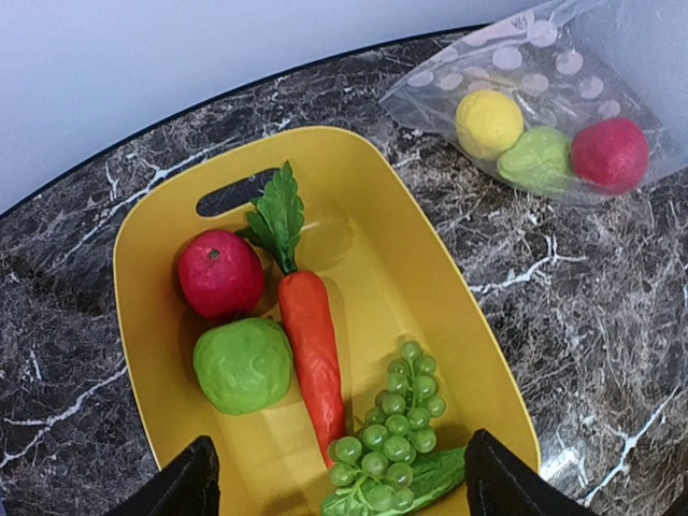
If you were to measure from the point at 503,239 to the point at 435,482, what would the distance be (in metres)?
0.24

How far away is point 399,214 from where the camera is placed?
0.26 metres

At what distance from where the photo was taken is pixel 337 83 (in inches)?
17.55

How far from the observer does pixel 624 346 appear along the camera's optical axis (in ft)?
0.98

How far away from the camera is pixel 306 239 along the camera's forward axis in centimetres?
35.4

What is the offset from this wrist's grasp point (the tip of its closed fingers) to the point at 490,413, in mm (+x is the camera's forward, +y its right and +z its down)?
(127, 103, 50)

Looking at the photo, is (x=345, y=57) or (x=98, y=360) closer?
(x=98, y=360)

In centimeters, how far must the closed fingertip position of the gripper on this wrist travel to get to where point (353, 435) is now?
21.2

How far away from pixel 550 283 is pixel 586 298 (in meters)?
0.05

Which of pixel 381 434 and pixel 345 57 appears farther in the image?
pixel 345 57

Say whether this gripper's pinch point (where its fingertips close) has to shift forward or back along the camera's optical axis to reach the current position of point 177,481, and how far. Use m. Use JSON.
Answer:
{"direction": "back", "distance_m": 0.025}

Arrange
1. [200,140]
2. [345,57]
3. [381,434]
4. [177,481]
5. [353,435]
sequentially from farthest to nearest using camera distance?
[345,57], [200,140], [353,435], [381,434], [177,481]

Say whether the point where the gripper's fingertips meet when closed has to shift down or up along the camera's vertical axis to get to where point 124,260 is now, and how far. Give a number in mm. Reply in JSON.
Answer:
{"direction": "up", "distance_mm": 53}

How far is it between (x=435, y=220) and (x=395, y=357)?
144mm

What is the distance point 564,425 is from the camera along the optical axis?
275 millimetres

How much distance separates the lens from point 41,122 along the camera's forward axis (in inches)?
14.05

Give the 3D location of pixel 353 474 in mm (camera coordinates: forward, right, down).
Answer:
(226, 13, 149)

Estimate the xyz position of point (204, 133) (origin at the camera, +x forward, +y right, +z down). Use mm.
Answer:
(422, -161, -156)

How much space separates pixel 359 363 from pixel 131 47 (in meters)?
0.44

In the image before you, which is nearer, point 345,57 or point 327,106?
point 327,106

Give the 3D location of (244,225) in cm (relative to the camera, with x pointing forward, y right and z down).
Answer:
(32.5, -8.1, -3.1)

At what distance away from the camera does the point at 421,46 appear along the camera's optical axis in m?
0.47

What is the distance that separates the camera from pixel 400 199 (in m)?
0.25

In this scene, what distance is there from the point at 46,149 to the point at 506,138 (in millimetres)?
577

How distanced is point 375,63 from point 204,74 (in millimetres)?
234

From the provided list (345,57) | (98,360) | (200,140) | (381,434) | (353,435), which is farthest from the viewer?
(345,57)

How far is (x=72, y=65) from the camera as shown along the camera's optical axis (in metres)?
0.32
